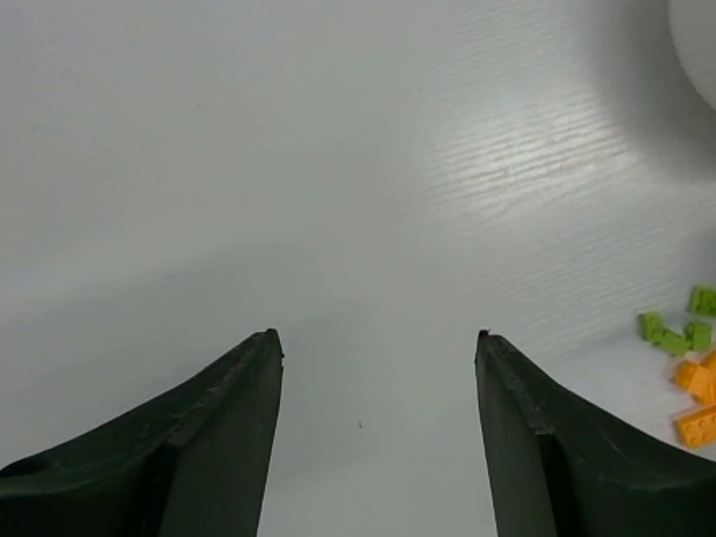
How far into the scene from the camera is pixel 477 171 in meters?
0.346

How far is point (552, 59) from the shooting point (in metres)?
0.340

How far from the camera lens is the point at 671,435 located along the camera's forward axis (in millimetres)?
353

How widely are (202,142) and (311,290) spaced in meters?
0.099

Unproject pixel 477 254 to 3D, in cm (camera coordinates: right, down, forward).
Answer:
(6.6, -0.8, 34.9)

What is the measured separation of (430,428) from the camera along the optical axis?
357 mm

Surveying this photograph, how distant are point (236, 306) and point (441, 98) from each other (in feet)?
0.524

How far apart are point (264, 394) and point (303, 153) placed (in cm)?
22.6

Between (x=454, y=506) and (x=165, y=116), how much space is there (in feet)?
0.884

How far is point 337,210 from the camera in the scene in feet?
1.149

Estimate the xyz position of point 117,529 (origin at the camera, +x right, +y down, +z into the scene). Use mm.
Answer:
(-26, 28, 71)

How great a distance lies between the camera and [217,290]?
1.168ft

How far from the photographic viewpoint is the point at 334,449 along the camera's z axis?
1.181 feet

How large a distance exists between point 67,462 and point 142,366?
29.6cm

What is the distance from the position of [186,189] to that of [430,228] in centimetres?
13.4

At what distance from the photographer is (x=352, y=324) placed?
1.163ft

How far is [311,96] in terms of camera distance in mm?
346

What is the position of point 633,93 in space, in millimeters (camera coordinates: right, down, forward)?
(152, -96, 339)
